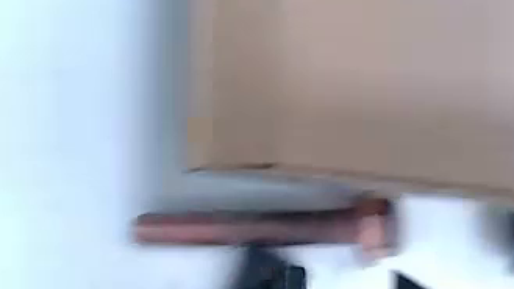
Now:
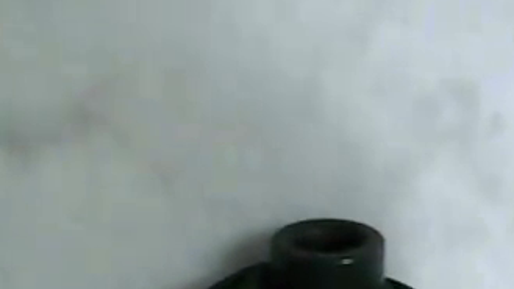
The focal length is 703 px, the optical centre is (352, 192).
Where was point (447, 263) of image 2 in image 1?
out of view
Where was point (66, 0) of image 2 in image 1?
out of view
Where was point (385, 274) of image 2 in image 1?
out of view
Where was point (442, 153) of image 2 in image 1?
out of view
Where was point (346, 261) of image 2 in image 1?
out of view
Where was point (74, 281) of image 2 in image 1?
out of view
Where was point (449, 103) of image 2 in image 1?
out of view
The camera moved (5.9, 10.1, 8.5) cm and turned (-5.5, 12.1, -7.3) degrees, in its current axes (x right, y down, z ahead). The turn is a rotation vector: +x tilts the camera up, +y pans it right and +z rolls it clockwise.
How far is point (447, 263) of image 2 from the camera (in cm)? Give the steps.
In image 1: out of view, so can't triangulate
Depth by eye ~ 12.4 cm
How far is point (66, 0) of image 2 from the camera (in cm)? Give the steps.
In image 1: out of view, so can't triangulate
Depth by eye ~ 11.7 cm
